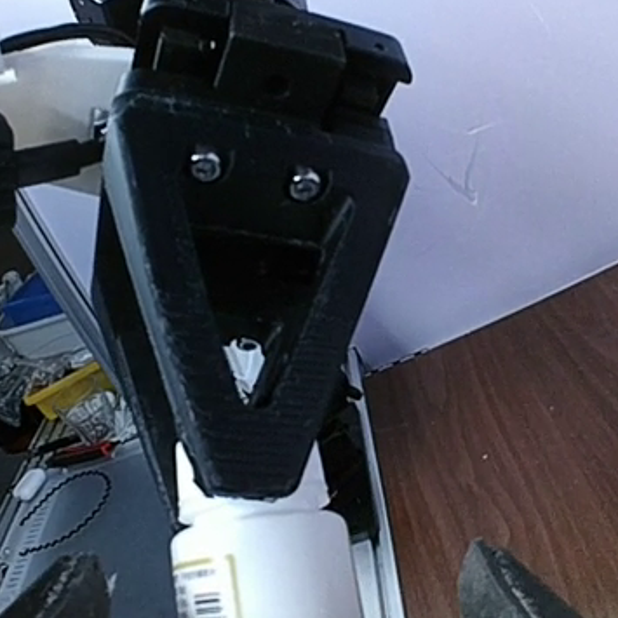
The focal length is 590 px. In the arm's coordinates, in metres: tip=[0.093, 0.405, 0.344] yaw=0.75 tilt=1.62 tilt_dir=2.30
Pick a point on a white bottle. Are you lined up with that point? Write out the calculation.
White bottle: at (267, 582)
Going straight down, the gripper lands at: (282, 585)
Offset right in the picture ≈ 0.001 m
Offset up in the picture ≈ -0.005 m
Picture right, in the arm's axes = (cos(yaw), sin(yaw)) = (cos(0.75), sin(0.75)) = (0.732, 0.682)
Picture up, in the arm's axes = (-sin(yaw), cos(yaw)) = (-0.682, 0.732)
Move = offset right × picture right + offset up × picture up = 0.001 × (0.732, 0.682) + (-0.005) × (-0.682, 0.732) = (0.004, -0.003) m
New position = tip + move = (0.093, 0.405) + (0.004, -0.003) = (0.097, 0.402) m
Length of the move = √(0.004² + (-0.003)²) = 0.005 m
Lined up (within 0.02 m)? 0.005 < 0.02, so yes
